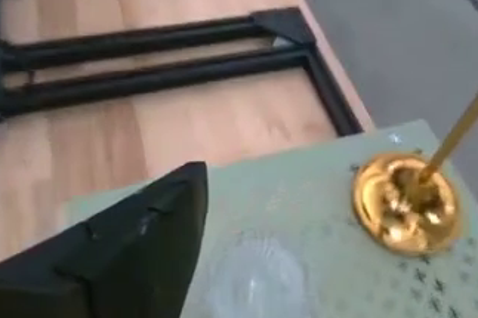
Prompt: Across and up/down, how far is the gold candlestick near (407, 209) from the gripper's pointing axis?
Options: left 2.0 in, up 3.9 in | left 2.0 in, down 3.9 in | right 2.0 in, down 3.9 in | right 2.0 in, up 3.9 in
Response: right 2.0 in, down 3.9 in

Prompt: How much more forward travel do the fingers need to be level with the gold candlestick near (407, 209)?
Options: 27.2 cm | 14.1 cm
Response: 14.1 cm

